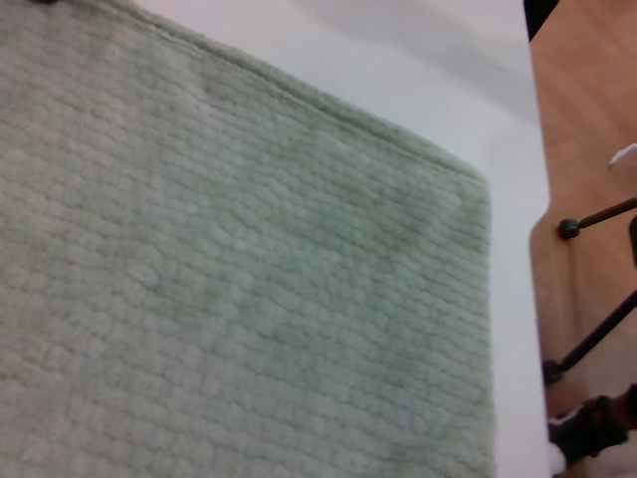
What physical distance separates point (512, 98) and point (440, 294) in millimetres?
229

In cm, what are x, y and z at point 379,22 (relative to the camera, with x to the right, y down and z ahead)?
(5.2, -16.7, 46.5)

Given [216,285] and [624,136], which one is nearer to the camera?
[216,285]

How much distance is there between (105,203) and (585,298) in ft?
5.35

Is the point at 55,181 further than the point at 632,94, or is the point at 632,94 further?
the point at 632,94

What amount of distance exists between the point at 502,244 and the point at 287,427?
19.7 cm

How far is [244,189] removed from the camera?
0.31 meters

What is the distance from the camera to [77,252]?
25.7 cm

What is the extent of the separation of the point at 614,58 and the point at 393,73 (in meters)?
2.39

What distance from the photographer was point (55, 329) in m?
0.24

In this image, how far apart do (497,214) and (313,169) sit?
5.31 inches

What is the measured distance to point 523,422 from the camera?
31.4cm

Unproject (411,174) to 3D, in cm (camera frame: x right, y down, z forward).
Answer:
(6.1, -4.1, 37.3)

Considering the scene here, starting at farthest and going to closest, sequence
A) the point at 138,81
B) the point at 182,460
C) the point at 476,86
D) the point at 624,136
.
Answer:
the point at 624,136 → the point at 476,86 → the point at 138,81 → the point at 182,460

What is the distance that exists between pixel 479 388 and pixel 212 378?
0.462 ft

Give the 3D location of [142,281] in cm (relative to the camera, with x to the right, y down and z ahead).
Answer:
(-7.3, 1.7, 26.3)

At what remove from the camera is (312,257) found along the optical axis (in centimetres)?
30.7

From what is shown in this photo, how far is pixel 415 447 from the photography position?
27.7 cm

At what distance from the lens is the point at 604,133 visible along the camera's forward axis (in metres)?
2.07

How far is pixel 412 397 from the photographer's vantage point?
29.1 centimetres

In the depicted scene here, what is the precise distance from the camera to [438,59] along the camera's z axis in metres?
0.47

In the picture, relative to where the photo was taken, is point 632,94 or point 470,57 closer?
point 470,57

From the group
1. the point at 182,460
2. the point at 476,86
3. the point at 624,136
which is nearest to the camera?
the point at 182,460
